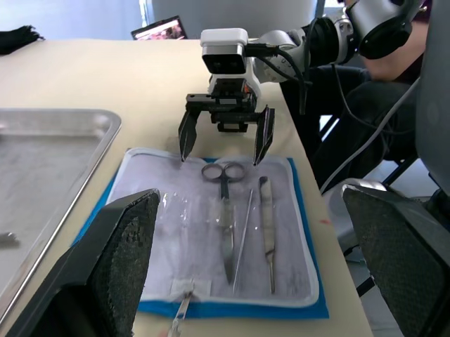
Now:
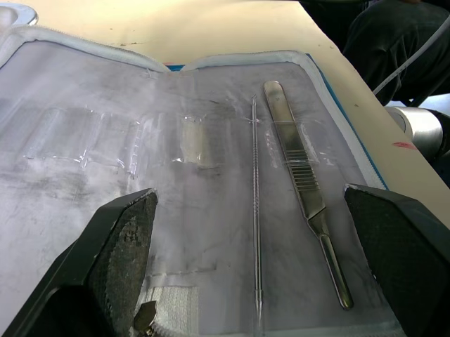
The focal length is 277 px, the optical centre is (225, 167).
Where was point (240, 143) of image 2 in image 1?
[240, 213]
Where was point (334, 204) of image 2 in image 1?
[281, 249]
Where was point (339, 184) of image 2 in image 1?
[287, 240]
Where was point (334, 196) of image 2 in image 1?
[282, 245]
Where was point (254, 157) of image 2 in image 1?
[247, 222]
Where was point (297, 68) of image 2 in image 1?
[282, 168]
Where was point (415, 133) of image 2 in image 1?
hidden
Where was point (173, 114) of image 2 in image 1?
[207, 193]
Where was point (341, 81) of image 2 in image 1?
[308, 176]
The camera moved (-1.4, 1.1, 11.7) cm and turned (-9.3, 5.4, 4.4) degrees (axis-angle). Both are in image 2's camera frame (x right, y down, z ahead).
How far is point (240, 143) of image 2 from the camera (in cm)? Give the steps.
Same point in image 1: (240, 213)
Lens distortion: small
Without the rotation = (240, 213) rotated by (9.3, -5.4, -4.4) degrees = (216, 167)
Parallax in x = 216 - 240 = -24 px
Pixels from centre = 216 - 225 = -9 px
Depth = (focal length * move right - pixels from centre * move ahead) / parallax = (277 * (-1.4) - (-9) * 11.7) / (-24) = (-387.8 - (-105.3)) / (-24) = -282.5 / (-24) = 11.8 cm
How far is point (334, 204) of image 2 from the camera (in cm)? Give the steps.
Same point in image 1: (281, 249)
Lens distortion: small
Without the rotation = (281, 249) rotated by (9.3, -5.4, -4.4) degrees = (257, 198)
Parallax in x = 257 - 334 = -77 px
Pixels from centre = 257 - 225 = 32 px
Depth = (focal length * move right - pixels from centre * move ahead) / parallax = (277 * (-1.4) - 32 * 11.7) / (-77) = (-387.8 - 374.4) / (-77) = -762.2 / (-77) = 9.9 cm
